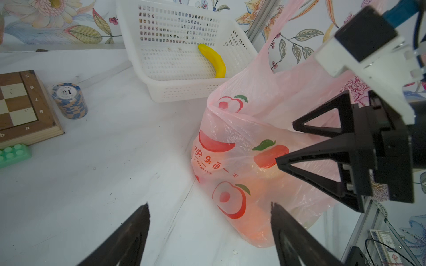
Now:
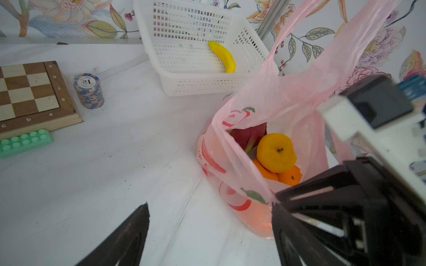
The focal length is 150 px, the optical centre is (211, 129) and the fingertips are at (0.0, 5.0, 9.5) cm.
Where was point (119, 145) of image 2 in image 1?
[104, 156]
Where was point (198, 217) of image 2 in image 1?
[188, 228]
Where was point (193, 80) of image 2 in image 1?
[180, 87]
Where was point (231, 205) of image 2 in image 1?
[224, 212]
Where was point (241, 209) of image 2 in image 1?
[235, 217]
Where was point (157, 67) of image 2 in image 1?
[141, 75]
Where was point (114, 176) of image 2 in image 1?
[98, 189]
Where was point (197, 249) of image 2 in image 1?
[188, 262]
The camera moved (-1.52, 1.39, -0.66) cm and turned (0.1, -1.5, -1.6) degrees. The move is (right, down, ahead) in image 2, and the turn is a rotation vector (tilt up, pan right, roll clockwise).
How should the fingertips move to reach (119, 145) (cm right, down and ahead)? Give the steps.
In image 1: (104, 156)
Lens distortion: small
Corrected for the turn = (104, 156) rotated by (-0.1, 1.5, 1.6) degrees = (109, 153)
Parallax in x = 109 - 119 = -10 px
Pixels from centre = 109 - 211 = -102 px
Depth = (focal length * move right - pixels from centre * move ahead) / parallax = (150 * (-1.52) - (-102) * (-0.66)) / (-10) = (-228 - 67.32) / (-10) = -295.32 / (-10) = 29.5 cm
Right of the camera: about -18.0 cm
Down from the camera: about 2.9 cm
From the fingertips = (right, down, depth) - fingertips = (-18.0, 2.9, 29.5) - (0.0, 5.0, 9.5) = (-18.0, -2.1, 20.0) cm
Between the fingers? no
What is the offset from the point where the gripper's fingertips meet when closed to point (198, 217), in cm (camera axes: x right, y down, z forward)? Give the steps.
In image 1: (188, 228)
Lens distortion: small
Corrected for the turn = (188, 228) rotated by (-0.1, 1.5, 1.6) degrees = (189, 227)
Parallax in y = 227 - 217 = 10 px
Pixels from centre = 227 - 129 = 98 px
Depth = (focal length * move down - pixels from centre * move ahead) / parallax = (150 * 1.39 - 98 * (-0.66)) / 10 = (208.5 - (-64.68)) / 10 = 273.18 / 10 = 27.3 cm
Right of the camera: about -2.4 cm
Down from the camera: about 15.1 cm
From the fingertips = (right, down, depth) - fingertips = (-2.4, 15.1, 27.3) - (0.0, 5.0, 9.5) = (-2.4, 10.1, 17.8) cm
Between the fingers? no
